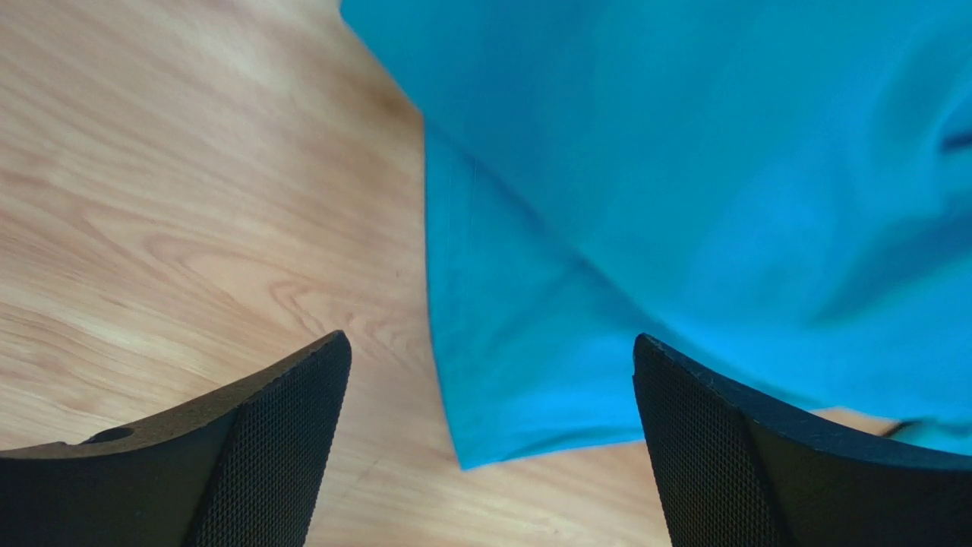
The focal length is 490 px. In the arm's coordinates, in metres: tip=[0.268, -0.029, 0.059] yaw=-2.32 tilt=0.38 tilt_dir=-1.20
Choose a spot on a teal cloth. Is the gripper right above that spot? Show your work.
Teal cloth: pixel (700, 158)
Where the gripper would land: (468, 260)
Offset right in the image ≈ 0.086 m
Offset up in the image ≈ 0.039 m
Image right, in the arm's axes = (cos(yaw), sin(yaw)) = (cos(-2.32), sin(-2.32)) = (-0.681, -0.732)
Image up, in the arm's axes = (-sin(yaw), cos(yaw)) = (0.732, -0.681)
Move = offset right × image right + offset up × image up = 0.086 × (-0.681, -0.732) + 0.039 × (0.732, -0.681) = (-0.030, -0.090) m
New position = tip + move = (0.268, -0.029) + (-0.030, -0.090) = (0.238, -0.119) m
Length of the move = √((-0.030)² + (-0.090)²) = 0.095 m
Lined up (within 0.02 m)? 0.095 ≥ 0.02, so no
